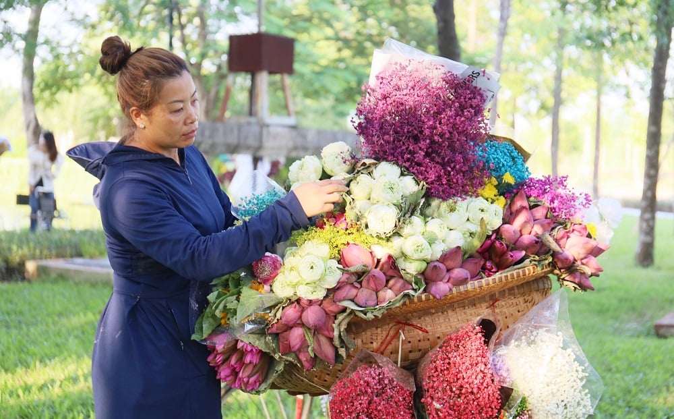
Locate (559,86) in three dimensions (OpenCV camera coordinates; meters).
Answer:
(5.54, -3.06, 16.84)

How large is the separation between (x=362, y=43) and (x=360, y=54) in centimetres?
28

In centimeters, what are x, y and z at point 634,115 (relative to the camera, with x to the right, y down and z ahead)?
(1101, -347, 2498)

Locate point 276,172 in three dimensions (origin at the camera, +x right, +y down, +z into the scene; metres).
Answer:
(-1.08, -0.66, 11.98)

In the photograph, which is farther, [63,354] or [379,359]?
[63,354]

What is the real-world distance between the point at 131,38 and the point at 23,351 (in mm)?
8874

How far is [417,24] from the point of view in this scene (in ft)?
55.5

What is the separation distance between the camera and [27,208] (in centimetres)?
1342

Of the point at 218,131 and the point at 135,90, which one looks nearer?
the point at 135,90

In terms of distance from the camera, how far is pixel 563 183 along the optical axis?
1.94 m

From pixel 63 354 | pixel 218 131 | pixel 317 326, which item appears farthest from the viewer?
pixel 218 131

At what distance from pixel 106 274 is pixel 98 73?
7530 millimetres

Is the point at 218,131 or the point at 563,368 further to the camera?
the point at 218,131

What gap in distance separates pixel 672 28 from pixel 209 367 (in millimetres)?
8713

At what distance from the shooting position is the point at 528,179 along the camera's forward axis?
1936 mm

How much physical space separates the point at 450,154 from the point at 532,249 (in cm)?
33

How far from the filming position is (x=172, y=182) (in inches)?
69.6

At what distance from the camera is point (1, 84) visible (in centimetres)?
2573

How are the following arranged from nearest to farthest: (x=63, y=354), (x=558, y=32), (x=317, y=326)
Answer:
(x=317, y=326) → (x=63, y=354) → (x=558, y=32)

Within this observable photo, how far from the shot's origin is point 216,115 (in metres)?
17.9

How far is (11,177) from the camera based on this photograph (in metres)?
14.9

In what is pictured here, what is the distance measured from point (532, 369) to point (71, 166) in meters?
15.9

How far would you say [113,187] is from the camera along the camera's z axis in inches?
66.4
